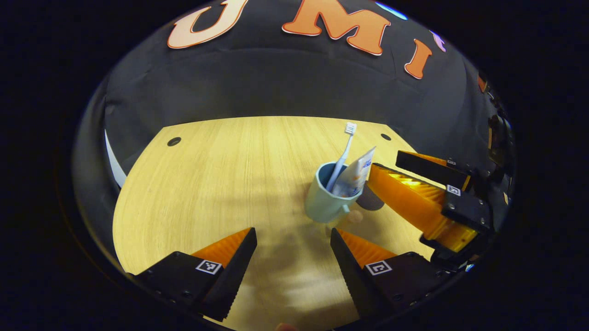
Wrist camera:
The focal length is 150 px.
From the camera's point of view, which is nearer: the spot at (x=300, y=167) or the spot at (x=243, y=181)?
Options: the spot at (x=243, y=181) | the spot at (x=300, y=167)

the spot at (x=243, y=181)

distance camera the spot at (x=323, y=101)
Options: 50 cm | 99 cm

50 cm

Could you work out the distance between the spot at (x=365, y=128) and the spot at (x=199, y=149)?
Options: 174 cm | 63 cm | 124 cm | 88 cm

63 cm

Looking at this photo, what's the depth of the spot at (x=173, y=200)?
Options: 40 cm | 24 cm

24 cm

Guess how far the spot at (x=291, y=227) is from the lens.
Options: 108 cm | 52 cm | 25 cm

25 cm

